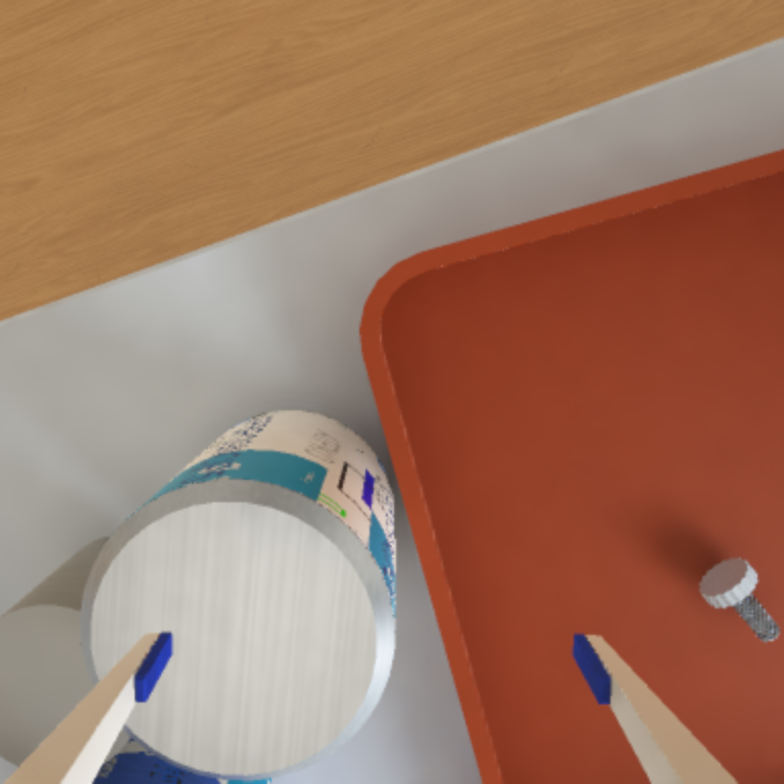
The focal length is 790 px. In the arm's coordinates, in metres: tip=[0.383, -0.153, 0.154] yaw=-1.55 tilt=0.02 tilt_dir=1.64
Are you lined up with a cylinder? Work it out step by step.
Cylinder: pixel (33, 664)
Where the gripper would land: (383, 457)
Offset right in the image ≈ -0.102 m
Offset up in the image ≈ -0.048 m
Image right, in the arm's axes = (cos(yaw), sin(yaw)) = (cos(-1.55), sin(-1.55)) = (0.021, -1.000)
Image up, in the arm's axes = (-sin(yaw), cos(yaw)) = (1.000, 0.021)
Move = offset right * image right + offset up * image up = -0.102 * (0.021, -1.000) + (-0.048) * (1.000, 0.021) = (-0.050, 0.101) m
Target = tip + move = (0.383, -0.153) + (-0.050, 0.101) = (0.333, -0.052) m
Length of the move = sqrt((-0.050)^2 + 0.101^2) = 0.113 m
Lined up (within 0.02 m)? 0.113 >= 0.02, so no
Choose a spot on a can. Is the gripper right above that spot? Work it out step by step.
Can: pixel (254, 599)
Where the gripper would land: (383, 457)
Offset right in the image ≈ -0.028 m
Offset up in the image ≈ -0.008 m
Image right, in the arm's axes = (cos(yaw), sin(yaw)) = (cos(-1.55), sin(-1.55)) = (0.021, -1.000)
Image up, in the arm's axes = (-sin(yaw), cos(yaw)) = (1.000, 0.021)
Move = offset right * image right + offset up * image up = -0.028 * (0.021, -1.000) + (-0.008) * (1.000, 0.021) = (-0.009, 0.028) m
Target = tip + move = (0.383, -0.153) + (-0.009, 0.028) = (0.374, -0.125) m
Length of the move = sqrt((-0.009)^2 + 0.028^2) = 0.029 m
Lined up (within 0.02 m)? 0.029 >= 0.02, so no
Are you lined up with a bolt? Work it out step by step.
Bolt: pixel (736, 591)
Where the gripper would land: (383, 457)
Offset right in the image ≈ 0.118 m
Offset up in the image ≈ -0.040 m
Image right, in the arm's axes = (cos(yaw), sin(yaw)) = (cos(-1.55), sin(-1.55)) = (0.021, -1.000)
Image up, in the arm's axes = (-sin(yaw), cos(yaw)) = (1.000, 0.021)
Move = offset right * image right + offset up * image up = 0.118 * (0.021, -1.000) + (-0.040) * (1.000, 0.021) = (-0.038, -0.119) m
Target = tip + move = (0.383, -0.153) + (-0.038, -0.119) = (0.345, -0.272) m
Length of the move = sqrt((-0.038)^2 + (-0.119)^2) = 0.125 m
Lined up (within 0.02 m)? 0.125 >= 0.02, so no
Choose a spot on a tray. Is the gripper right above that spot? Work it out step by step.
Tray: pixel (660, 464)
Where the gripper would land: (383, 457)
Offset right in the image ≈ 0.098 m
Offset up in the image ≈ -0.001 m
Image right, in the arm's axes = (cos(yaw), sin(yaw)) = (cos(-1.55), sin(-1.55)) = (0.021, -1.000)
Image up, in the arm's axes = (-sin(yaw), cos(yaw)) = (1.000, 0.021)
Move = offset right * image right + offset up * image up = 0.098 * (0.021, -1.000) + (-0.001) * (1.000, 0.021) = (0.001, -0.098) m
Target = tip + move = (0.383, -0.153) + (0.001, -0.098) = (0.384, -0.251) m
Length of the move = sqrt(0.001^2 + (-0.098)^2) = 0.098 m
Lined up (within 0.02 m)? 0.098 >= 0.02, so no
